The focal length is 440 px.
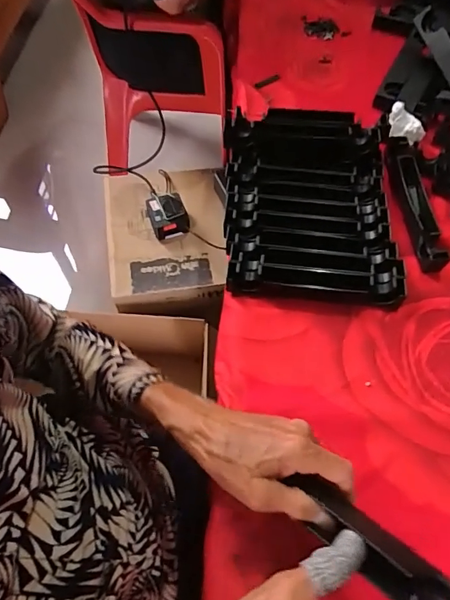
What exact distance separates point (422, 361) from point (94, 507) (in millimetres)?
350

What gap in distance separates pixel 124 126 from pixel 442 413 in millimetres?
855

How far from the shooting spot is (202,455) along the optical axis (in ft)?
1.14

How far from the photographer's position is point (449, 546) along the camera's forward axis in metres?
0.38

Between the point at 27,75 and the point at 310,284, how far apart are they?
149.1 cm

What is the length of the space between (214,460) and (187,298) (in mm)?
568

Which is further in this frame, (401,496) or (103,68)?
(103,68)

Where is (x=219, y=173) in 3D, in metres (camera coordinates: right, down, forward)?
(-0.011, -0.273, 0.946)

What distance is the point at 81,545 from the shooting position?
0.35 m

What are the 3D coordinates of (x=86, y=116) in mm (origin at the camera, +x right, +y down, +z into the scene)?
(-482, -642, 1533)

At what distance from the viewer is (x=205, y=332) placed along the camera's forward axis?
839 mm

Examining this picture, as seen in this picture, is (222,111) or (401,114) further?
(222,111)

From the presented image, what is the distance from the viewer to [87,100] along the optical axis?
1.50 metres

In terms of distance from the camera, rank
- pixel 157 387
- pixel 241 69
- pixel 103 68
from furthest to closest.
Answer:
pixel 103 68, pixel 241 69, pixel 157 387

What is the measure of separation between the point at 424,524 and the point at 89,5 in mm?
839

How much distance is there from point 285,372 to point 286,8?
0.71 m

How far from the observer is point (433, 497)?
404mm

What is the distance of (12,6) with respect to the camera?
1247 millimetres

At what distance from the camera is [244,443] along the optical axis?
34.2cm

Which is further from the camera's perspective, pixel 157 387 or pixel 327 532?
pixel 157 387

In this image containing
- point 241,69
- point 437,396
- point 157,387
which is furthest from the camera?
point 241,69

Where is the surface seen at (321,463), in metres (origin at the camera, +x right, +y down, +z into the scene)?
(0.072, 0.122, 0.333)

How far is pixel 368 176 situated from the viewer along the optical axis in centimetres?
56.8
